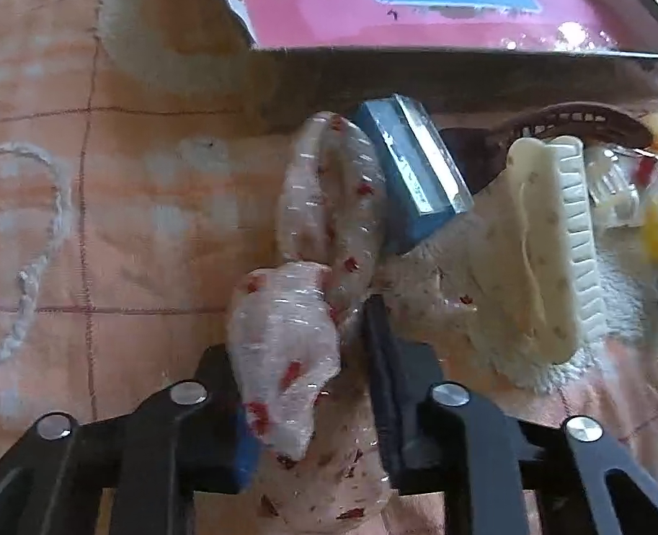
The point at (605, 138) lies at roughly 0.163 metres from the camera.
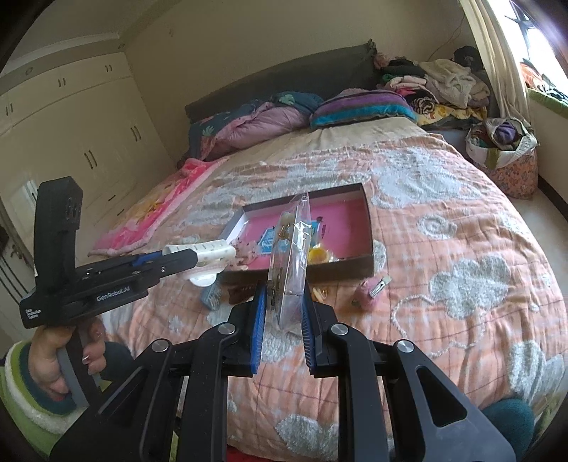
The point at (129, 245) lies at roughly 0.734 metres from the camera.
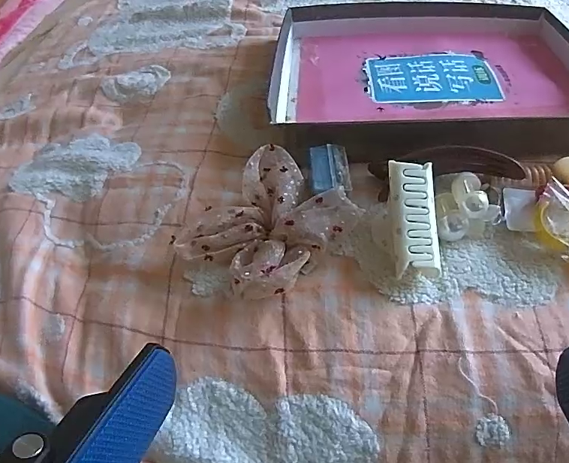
The point at (308, 370) lies at roughly 0.250 metres from the camera.
